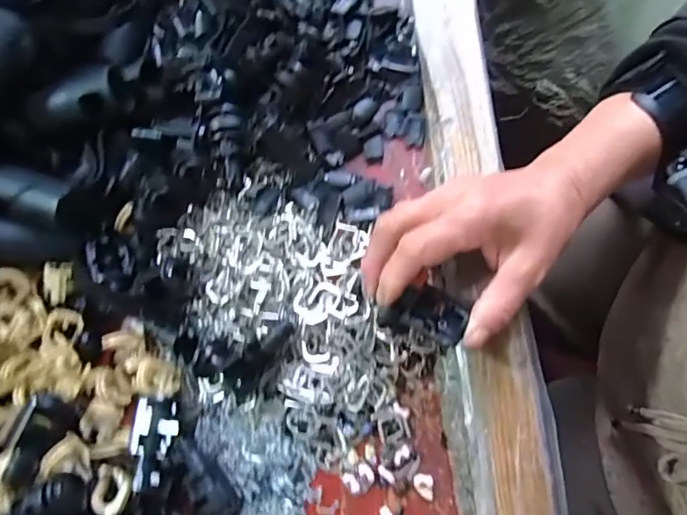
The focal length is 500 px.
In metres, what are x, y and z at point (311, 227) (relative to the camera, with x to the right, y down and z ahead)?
(-0.021, -0.020, 0.335)

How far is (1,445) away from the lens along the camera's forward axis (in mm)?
314

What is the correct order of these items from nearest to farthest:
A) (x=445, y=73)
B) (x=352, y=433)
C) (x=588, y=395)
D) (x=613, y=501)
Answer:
(x=352, y=433)
(x=445, y=73)
(x=613, y=501)
(x=588, y=395)

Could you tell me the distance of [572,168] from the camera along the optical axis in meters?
0.268

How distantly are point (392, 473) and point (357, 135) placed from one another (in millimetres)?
222

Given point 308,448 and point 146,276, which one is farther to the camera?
point 146,276

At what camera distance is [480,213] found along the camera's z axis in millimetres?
247

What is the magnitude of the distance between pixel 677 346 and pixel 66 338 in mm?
382

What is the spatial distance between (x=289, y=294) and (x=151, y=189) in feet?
0.359

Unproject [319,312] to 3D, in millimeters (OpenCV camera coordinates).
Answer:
(-15, 36, 319)

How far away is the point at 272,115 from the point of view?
1.040 feet

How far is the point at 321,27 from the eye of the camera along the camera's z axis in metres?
0.348

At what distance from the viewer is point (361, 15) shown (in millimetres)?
348

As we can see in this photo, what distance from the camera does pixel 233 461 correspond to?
31.0 centimetres

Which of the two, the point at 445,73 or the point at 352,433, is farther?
the point at 445,73

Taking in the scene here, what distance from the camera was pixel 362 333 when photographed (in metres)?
0.314

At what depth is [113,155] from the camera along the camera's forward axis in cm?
34.6

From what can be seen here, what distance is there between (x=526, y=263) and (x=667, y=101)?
118mm

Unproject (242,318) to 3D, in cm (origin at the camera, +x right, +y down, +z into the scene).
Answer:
(-6.5, 3.9, 31.9)

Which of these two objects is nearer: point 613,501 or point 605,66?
point 613,501

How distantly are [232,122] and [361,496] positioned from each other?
0.247 metres

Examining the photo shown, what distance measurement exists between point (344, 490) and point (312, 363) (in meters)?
0.079

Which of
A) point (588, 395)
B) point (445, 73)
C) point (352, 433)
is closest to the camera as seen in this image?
point (352, 433)
